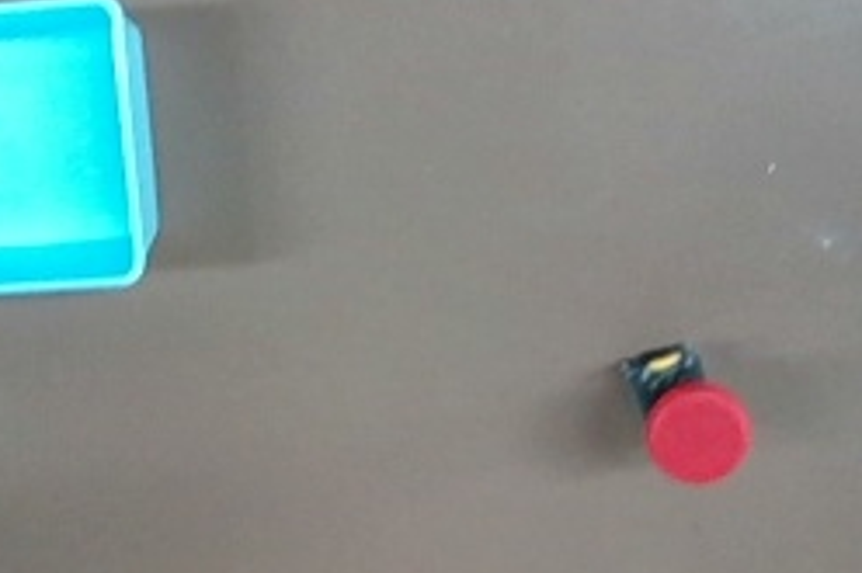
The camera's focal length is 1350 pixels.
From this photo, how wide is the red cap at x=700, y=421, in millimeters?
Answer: 37 millimeters
